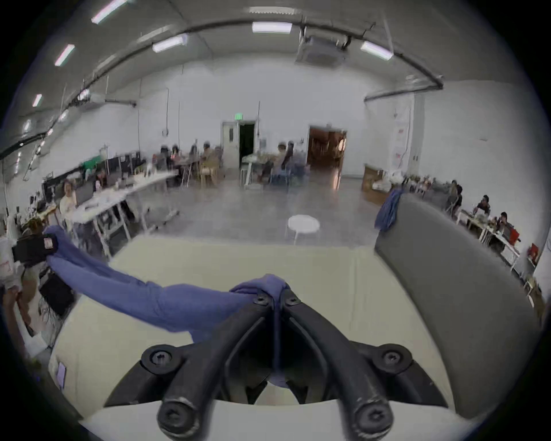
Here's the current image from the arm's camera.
Q1. Let me know whether the spot at (312,285) is farther from the camera than 4 ft.
A1. no

Q2. Let me know whether the spot at (311,86) is farther from the camera than 10 ft.
A2. yes

Q3. Let me know whether the spot at (399,179) is farther from the camera than 7.8 ft.
A3. yes

Q4. Let me know whether the spot at (300,226) is farther from the camera than 2 ft.
A4. yes

Q5. Let me know whether the spot at (244,108) is farther from the camera than 10 ft.
A5. yes

Q6. Let me know whether the spot at (350,208) is farther from the camera than 7 ft.
A6. yes

